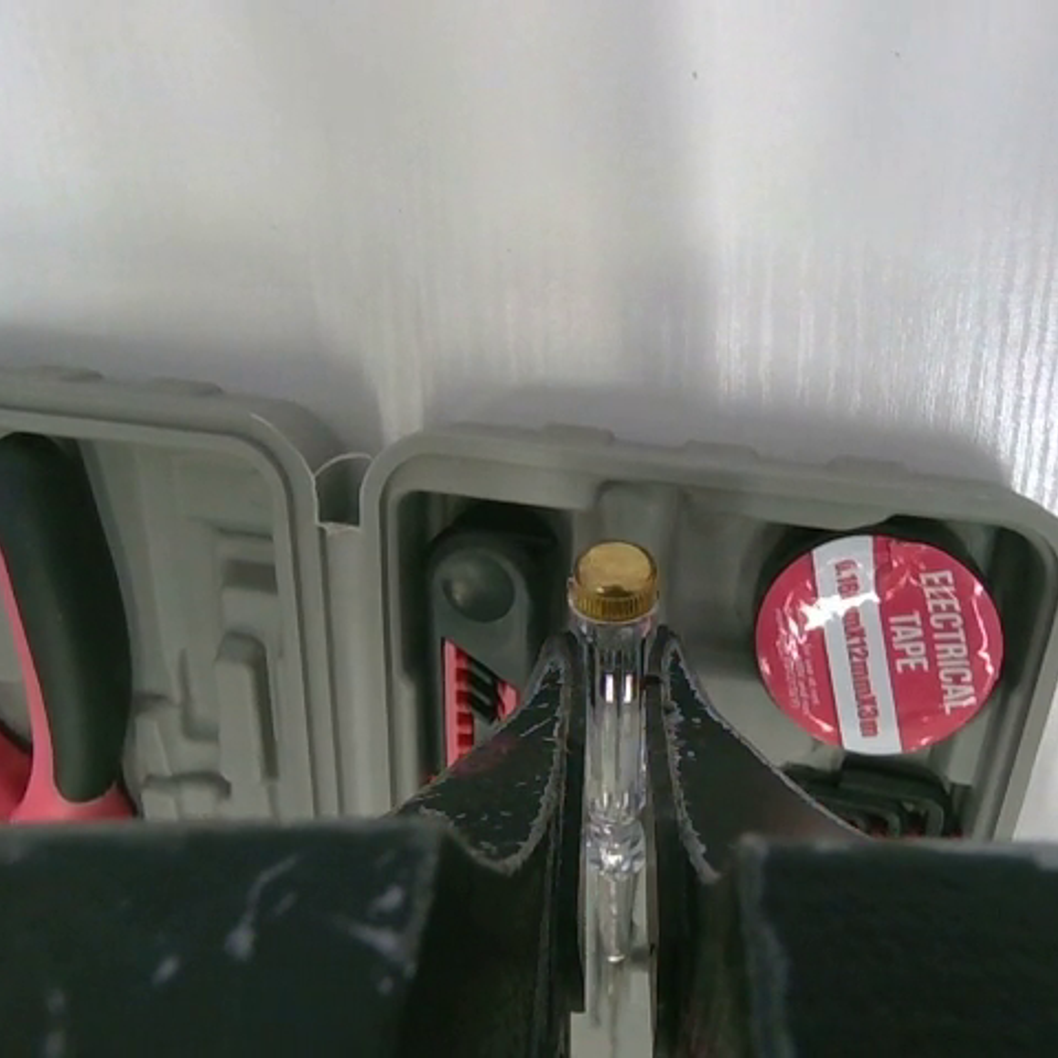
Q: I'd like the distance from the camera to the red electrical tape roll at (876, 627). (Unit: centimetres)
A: About 15.0 centimetres.
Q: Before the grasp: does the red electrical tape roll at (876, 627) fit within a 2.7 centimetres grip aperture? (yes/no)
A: No.
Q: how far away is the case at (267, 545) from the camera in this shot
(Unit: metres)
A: About 0.175 metres.
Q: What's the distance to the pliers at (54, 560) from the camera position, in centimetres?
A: About 17.1 centimetres.
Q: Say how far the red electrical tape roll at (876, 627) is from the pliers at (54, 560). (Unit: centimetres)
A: About 16.0 centimetres.
